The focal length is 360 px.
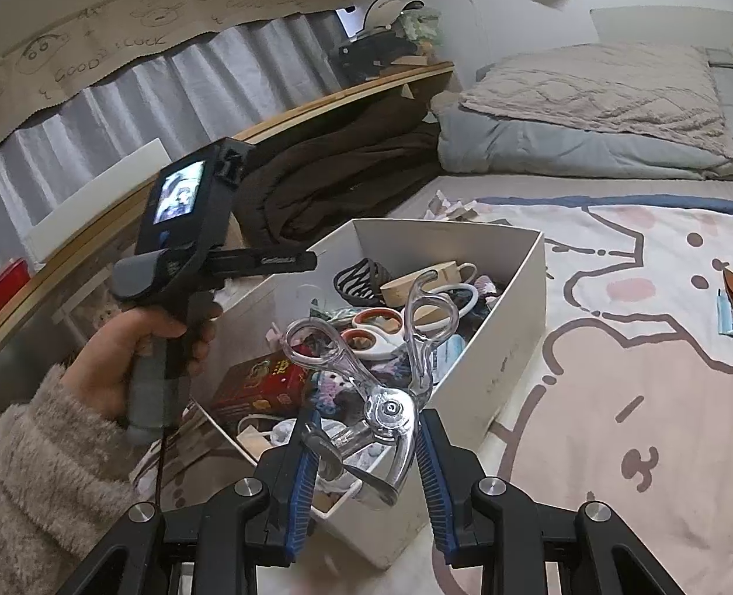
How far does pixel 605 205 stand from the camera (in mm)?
458

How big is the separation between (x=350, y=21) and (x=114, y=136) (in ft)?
3.39

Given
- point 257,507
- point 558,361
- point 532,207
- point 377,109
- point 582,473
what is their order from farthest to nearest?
point 377,109 → point 532,207 → point 558,361 → point 582,473 → point 257,507

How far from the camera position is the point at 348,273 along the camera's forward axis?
433 mm

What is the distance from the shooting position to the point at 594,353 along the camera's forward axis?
29.0 centimetres

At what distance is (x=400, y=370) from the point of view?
0.969 feet

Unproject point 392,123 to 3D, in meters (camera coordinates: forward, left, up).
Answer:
(0.798, -0.062, 0.422)

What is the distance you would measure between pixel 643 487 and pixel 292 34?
4.633 feet

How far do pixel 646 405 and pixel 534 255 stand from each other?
163mm

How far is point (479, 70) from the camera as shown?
3.518ft

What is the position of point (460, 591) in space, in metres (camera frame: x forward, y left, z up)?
(0.166, -0.060, -0.185)

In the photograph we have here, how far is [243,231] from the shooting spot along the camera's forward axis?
0.65 metres

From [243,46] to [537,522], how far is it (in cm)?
124.2

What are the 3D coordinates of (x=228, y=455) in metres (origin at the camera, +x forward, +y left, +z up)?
(0.346, 0.152, -0.170)

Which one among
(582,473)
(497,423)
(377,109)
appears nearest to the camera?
(582,473)

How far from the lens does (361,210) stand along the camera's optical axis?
2.389 feet

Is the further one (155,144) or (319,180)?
(319,180)

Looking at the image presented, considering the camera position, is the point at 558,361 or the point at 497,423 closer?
the point at 497,423

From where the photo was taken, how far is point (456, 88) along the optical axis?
46.58 inches

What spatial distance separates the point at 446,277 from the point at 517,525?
33.8 centimetres

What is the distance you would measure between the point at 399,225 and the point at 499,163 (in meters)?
0.52

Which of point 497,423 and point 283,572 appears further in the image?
point 497,423

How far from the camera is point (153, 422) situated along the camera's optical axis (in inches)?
7.84
